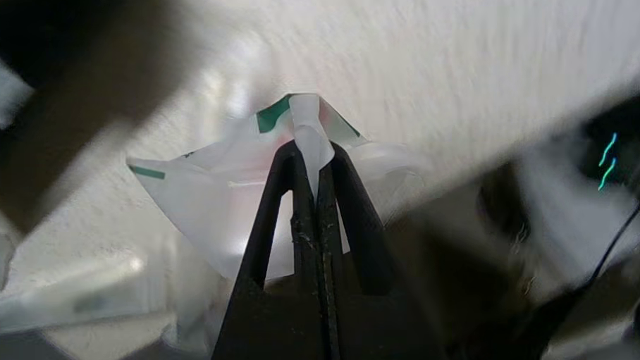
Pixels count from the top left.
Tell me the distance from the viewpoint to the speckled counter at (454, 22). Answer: 7.6 in
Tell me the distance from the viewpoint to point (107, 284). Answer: 11.5 in
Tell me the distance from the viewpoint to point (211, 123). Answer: 9.1 in
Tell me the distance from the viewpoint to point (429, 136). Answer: 8.7 in
